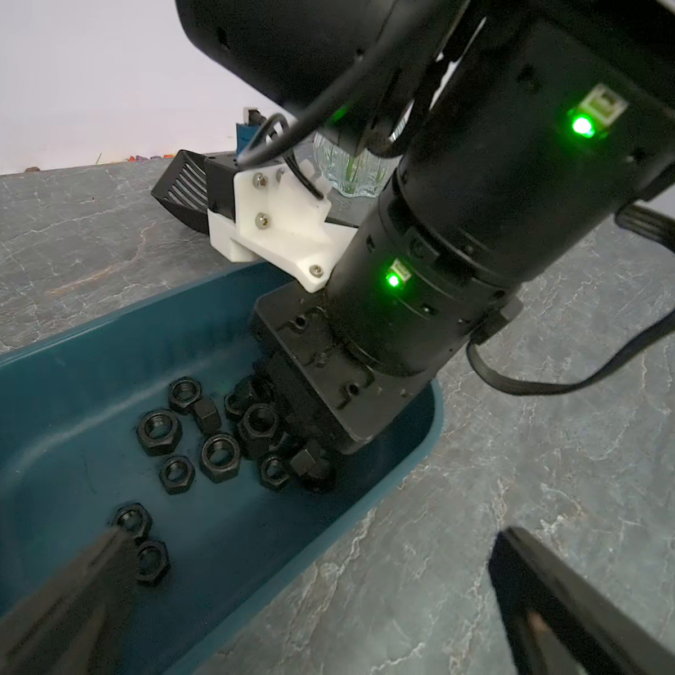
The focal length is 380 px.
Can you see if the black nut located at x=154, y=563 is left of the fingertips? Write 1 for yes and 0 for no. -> 1
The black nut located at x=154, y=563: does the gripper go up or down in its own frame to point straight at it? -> down
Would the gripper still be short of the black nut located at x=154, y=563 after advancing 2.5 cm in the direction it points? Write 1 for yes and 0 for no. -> 1
